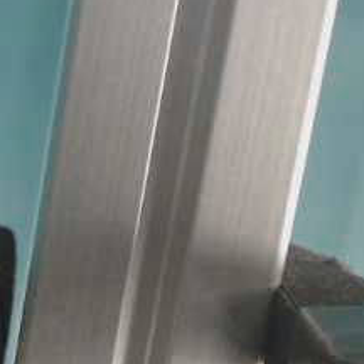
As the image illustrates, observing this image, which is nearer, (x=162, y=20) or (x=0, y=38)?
(x=162, y=20)

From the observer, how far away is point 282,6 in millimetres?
122

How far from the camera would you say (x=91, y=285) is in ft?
0.412

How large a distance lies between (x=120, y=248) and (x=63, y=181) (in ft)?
0.034

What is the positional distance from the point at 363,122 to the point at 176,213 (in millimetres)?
442

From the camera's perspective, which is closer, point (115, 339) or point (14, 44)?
point (115, 339)

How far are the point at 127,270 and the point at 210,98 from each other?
2.2cm

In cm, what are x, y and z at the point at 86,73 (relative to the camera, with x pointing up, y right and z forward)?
(1.2, -1.1, 12.0)

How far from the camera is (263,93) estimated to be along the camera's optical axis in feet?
0.404

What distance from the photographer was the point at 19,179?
1.751 feet

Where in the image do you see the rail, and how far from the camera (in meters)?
(178, 140), 0.123 meters

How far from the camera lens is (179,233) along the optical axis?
12.5 centimetres

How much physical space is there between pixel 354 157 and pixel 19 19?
18.5 centimetres

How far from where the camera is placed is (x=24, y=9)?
1.707 feet

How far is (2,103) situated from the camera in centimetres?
52.7

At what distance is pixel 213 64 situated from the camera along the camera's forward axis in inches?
4.79

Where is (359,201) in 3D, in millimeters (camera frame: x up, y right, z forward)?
(-10, 92, 562)

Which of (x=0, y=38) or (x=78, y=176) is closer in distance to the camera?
(x=78, y=176)
